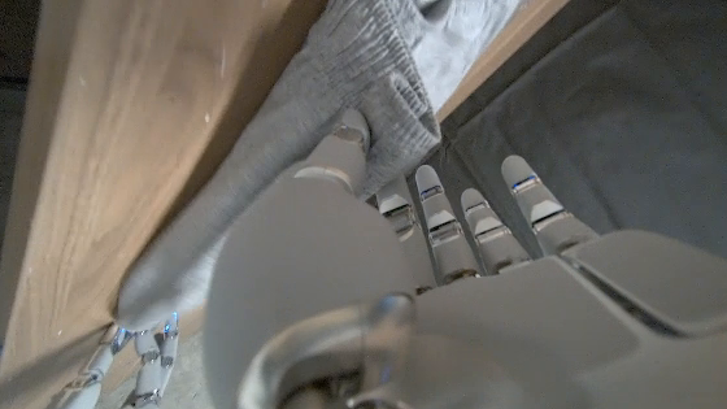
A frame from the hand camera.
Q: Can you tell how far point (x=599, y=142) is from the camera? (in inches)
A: 23.5 in
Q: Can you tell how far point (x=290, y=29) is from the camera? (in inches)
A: 6.7 in
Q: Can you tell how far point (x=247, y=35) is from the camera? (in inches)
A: 6.1 in
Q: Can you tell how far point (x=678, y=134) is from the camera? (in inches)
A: 21.1 in
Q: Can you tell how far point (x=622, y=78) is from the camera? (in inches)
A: 22.1 in
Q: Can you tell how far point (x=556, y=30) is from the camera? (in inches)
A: 23.7 in
